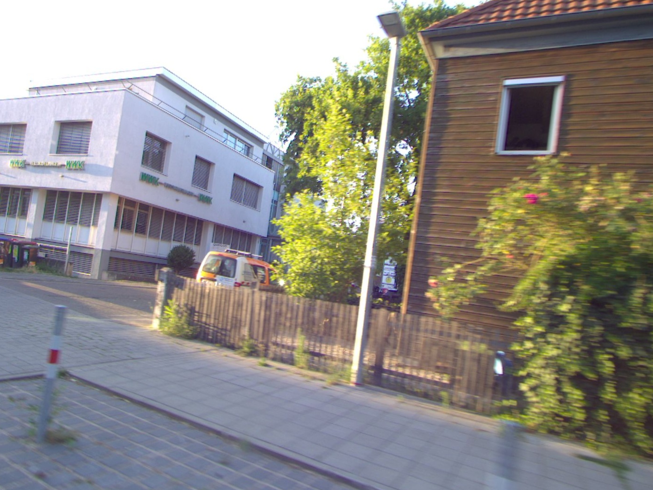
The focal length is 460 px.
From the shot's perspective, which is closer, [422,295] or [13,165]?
[422,295]

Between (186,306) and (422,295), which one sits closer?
(186,306)

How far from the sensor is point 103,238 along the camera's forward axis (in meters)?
21.2

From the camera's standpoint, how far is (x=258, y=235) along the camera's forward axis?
34.0 m

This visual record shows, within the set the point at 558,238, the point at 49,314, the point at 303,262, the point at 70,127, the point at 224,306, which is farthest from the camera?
the point at 70,127

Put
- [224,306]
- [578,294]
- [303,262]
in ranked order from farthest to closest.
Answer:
[303,262] > [224,306] > [578,294]

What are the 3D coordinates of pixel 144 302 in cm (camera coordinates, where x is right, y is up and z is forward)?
(-526, -161, 1282)

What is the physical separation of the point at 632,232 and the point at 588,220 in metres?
0.87

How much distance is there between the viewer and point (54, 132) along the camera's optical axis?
2304cm

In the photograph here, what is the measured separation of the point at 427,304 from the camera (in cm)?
866

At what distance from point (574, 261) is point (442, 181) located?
3638 millimetres

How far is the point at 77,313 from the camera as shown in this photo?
9113mm

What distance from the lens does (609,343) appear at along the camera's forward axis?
5180 millimetres

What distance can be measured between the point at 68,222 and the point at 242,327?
64.9 feet

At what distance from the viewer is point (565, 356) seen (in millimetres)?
5188

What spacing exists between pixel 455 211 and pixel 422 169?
1017mm

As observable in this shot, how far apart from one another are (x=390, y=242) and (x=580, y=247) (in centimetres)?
593

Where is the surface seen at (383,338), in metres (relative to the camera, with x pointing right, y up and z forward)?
(0.75, -1.22, 6.24)

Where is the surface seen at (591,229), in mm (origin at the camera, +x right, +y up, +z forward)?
(3102, 169, 5778)

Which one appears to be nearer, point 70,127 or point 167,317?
point 167,317

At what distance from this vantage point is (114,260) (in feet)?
73.7

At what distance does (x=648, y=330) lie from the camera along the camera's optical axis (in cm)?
500

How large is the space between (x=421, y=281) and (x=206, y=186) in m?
21.7
